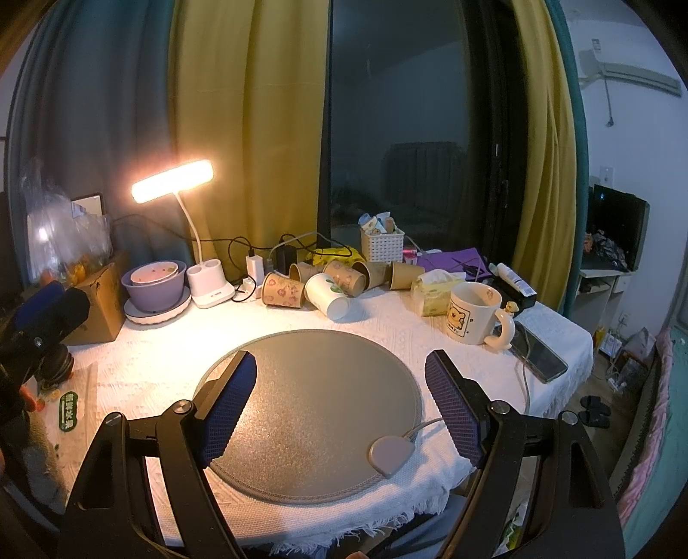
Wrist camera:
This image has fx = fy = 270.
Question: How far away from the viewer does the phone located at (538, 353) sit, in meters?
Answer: 0.361 meters.

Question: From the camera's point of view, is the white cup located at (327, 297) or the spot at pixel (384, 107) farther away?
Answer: The spot at pixel (384, 107).

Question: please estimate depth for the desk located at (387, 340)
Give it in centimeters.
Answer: 45.2 centimeters.

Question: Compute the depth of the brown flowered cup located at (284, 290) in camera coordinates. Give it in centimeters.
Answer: 53.5 centimeters.

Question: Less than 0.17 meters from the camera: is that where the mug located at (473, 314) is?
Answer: No.

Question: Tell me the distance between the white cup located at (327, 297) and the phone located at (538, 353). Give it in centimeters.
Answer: 41.3 centimeters.

